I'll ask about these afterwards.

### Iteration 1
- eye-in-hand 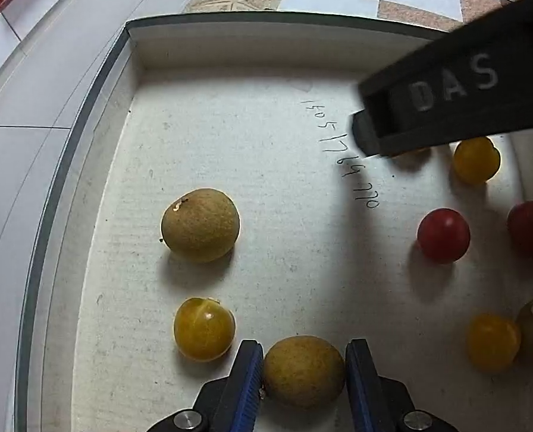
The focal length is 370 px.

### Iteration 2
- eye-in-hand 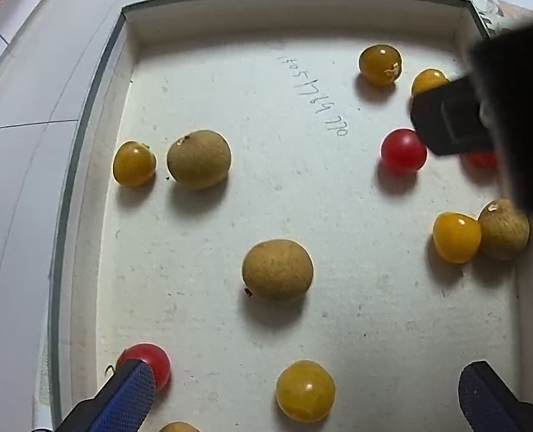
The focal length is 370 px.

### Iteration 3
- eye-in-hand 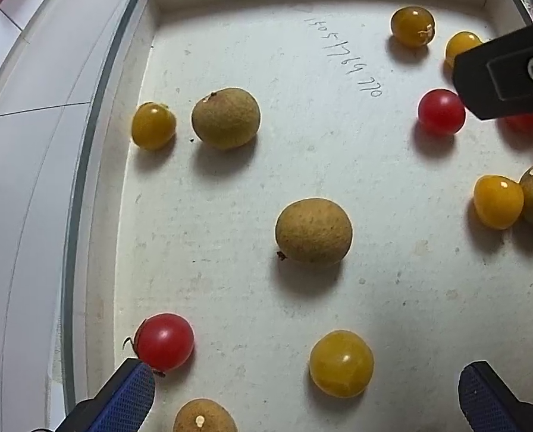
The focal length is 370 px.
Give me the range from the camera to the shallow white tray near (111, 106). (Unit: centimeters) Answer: approximately 15.7 centimeters
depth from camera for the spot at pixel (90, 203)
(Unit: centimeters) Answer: approximately 14.1 centimeters
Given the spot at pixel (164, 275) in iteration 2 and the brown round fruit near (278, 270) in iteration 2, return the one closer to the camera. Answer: the brown round fruit near (278, 270) in iteration 2
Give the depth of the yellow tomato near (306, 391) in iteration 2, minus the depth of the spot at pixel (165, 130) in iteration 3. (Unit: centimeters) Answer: -4.0 centimeters
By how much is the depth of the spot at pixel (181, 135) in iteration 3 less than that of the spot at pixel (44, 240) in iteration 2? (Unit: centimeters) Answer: 66.5 centimeters
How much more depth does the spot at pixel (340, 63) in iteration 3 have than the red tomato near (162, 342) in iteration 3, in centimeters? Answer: approximately 4.4 centimeters
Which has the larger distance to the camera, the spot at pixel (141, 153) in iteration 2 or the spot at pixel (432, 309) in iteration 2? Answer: the spot at pixel (141, 153) in iteration 2
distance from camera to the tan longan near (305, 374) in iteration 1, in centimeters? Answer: approximately 9.9 centimeters
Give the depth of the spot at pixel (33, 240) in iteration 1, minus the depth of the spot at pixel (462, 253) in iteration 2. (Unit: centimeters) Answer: 67.2 centimeters
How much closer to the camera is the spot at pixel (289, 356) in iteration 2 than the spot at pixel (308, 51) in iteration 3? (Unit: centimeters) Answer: 3.0 centimeters
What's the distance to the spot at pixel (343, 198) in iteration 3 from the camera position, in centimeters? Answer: approximately 14.7 centimeters
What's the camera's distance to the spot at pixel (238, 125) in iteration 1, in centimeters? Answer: approximately 16.6 centimeters
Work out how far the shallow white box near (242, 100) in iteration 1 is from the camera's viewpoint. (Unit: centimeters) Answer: approximately 17.2 centimeters
